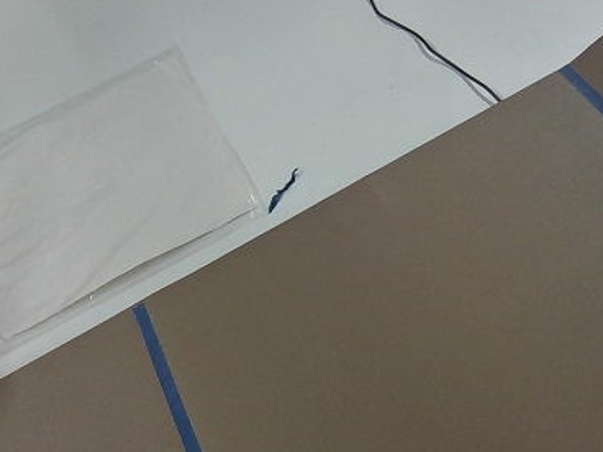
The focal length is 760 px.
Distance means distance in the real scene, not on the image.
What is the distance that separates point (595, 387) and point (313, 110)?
450 mm

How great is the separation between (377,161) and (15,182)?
1.351 feet

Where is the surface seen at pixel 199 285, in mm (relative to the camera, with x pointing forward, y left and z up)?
(608, 80, -47)

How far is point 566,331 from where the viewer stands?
503 mm

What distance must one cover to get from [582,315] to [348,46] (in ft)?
1.522

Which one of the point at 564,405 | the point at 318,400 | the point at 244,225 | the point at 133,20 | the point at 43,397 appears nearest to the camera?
the point at 564,405

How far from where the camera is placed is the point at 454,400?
50.0 centimetres

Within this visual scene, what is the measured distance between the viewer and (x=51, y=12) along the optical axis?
40.94 inches

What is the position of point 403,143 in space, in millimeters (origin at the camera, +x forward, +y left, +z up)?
(766, -103, 84)

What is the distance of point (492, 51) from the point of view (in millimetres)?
800

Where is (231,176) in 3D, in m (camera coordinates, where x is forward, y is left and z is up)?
(0.803, 0.071, 0.052)

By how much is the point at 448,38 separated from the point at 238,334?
0.435 m

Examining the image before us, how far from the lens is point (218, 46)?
918 millimetres

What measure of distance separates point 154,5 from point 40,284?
0.399m

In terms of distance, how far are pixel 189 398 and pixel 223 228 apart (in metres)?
0.245

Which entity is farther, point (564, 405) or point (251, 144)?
point (251, 144)

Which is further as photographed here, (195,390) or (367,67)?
(367,67)

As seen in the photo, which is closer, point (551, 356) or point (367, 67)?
point (551, 356)

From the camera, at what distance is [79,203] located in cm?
83.9

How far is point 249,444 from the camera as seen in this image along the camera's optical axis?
1.718 ft

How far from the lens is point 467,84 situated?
0.785 m

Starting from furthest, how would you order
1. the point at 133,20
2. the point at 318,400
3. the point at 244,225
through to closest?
the point at 133,20 > the point at 244,225 > the point at 318,400

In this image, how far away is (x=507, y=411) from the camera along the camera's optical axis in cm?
48.6
